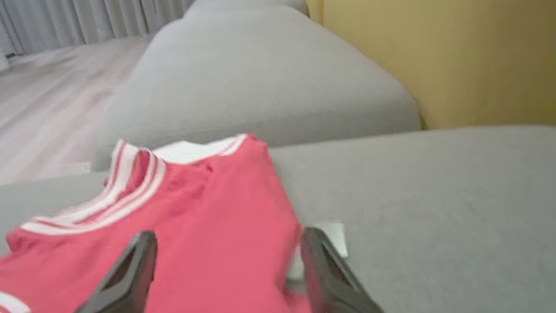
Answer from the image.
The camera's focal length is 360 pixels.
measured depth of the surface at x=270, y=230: 0.23 m.
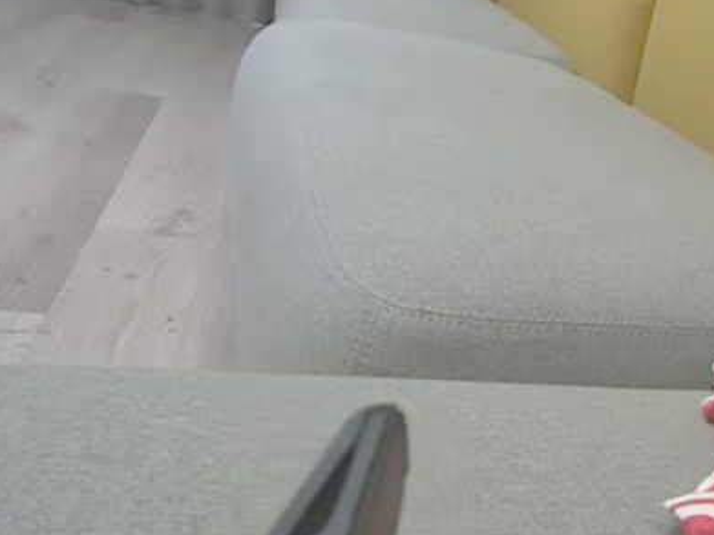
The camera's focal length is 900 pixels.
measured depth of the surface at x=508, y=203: 0.69 m.
